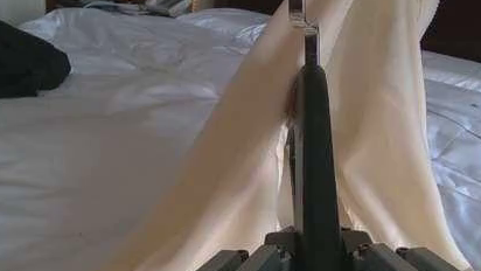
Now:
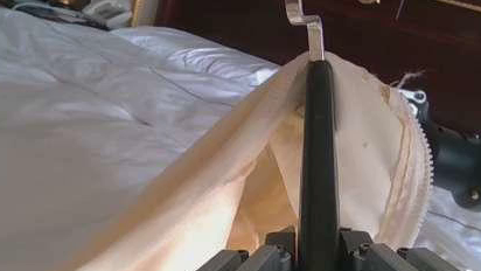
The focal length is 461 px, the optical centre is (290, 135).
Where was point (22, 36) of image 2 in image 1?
[99, 31]
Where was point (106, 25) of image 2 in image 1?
[169, 13]
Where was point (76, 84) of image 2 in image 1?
[157, 70]
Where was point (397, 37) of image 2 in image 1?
out of view
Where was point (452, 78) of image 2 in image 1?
out of view
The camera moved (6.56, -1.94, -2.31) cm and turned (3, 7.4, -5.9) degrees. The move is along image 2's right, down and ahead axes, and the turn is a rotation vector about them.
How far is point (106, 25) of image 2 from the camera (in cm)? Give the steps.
Match in image 1: (169, 13)
Lens distortion: small
Without the rotation = (169, 13) rotated by (-3, -7.4, 5.9) degrees = (118, 19)
Parallax in x = 118 - 106 = 12 px
Pixels from centre = 118 - 290 = -172 px
Depth = (focal length × move right - pixels from centre × move ahead) / parallax = (461 × 6.56 - (-172) × (-2.31)) / 12 = (3024.16 - 397.32) / 12 = 2626.84 / 12 = 218.9 cm
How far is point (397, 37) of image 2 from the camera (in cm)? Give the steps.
Match in image 1: out of view, so can't triangulate
Depth by eye ≈ 176.9 cm
